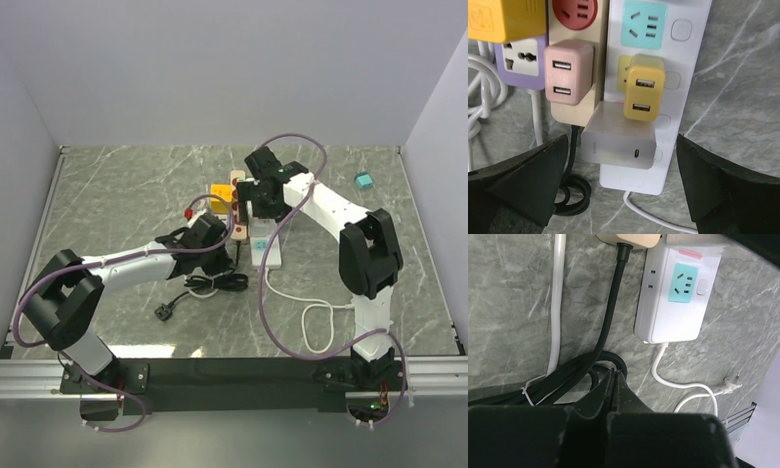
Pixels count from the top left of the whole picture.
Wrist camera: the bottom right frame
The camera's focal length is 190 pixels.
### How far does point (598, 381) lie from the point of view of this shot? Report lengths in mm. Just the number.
193

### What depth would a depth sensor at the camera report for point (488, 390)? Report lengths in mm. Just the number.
153

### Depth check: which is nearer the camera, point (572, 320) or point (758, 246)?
point (758, 246)

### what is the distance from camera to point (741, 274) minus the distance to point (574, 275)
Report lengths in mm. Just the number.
125

